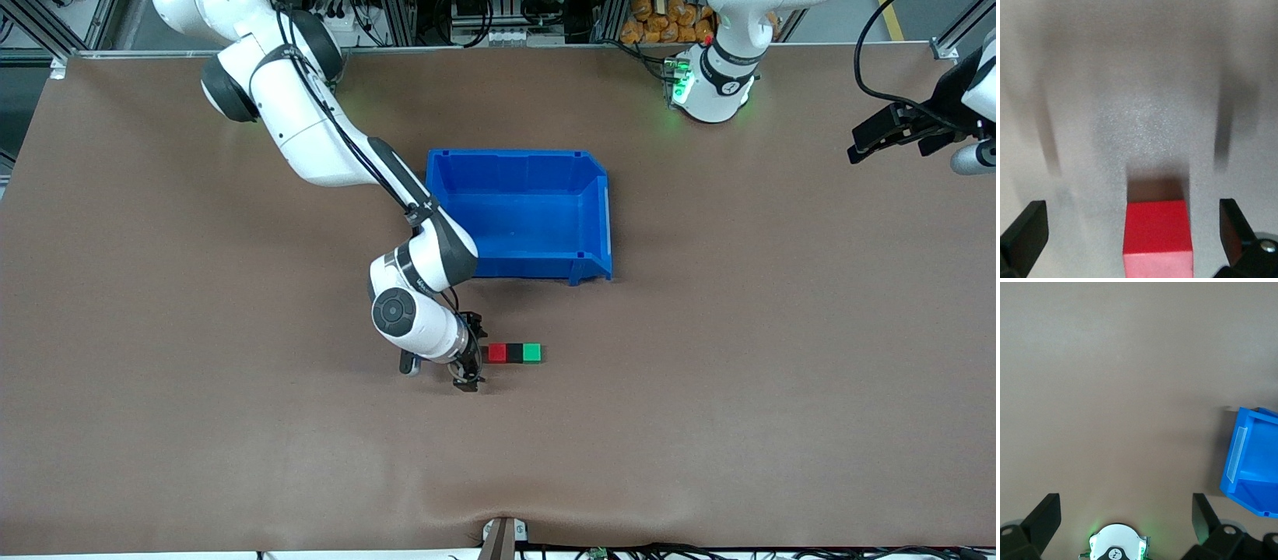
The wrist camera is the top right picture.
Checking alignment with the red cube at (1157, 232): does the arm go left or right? I'm going with right.
